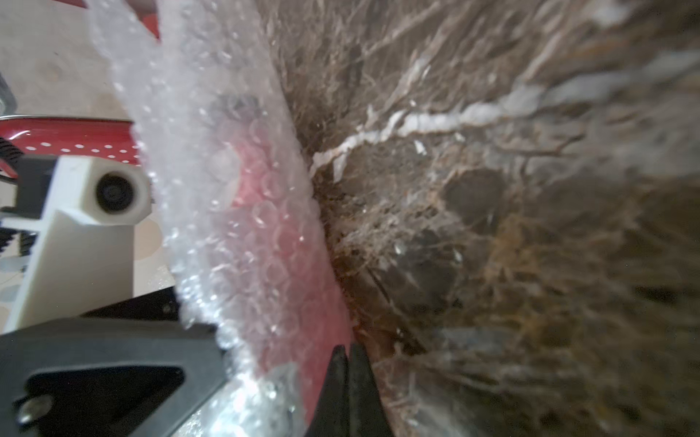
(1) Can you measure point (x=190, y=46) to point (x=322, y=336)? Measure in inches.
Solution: 4 in
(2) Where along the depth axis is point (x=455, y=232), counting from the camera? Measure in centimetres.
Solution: 7 cm
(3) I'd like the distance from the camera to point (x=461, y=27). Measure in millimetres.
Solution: 63 mm
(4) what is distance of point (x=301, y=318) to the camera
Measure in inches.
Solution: 4 in
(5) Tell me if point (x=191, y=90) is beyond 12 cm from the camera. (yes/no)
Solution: no
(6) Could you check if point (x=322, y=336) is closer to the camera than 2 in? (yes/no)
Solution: no
